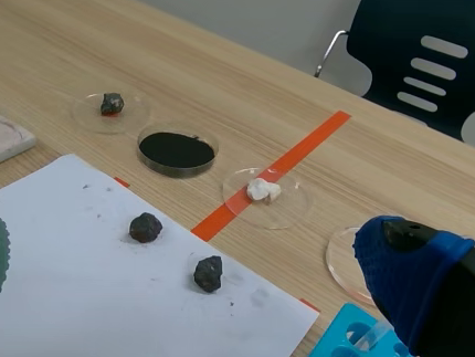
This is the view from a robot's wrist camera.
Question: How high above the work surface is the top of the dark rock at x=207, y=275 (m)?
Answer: about 0.019 m

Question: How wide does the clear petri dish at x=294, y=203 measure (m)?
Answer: about 0.094 m

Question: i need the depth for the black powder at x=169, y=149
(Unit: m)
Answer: about 0.476 m

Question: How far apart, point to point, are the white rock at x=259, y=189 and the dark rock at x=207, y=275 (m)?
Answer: about 0.127 m

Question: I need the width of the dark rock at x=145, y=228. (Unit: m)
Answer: about 0.023 m

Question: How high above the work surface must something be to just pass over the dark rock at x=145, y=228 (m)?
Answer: about 0.020 m

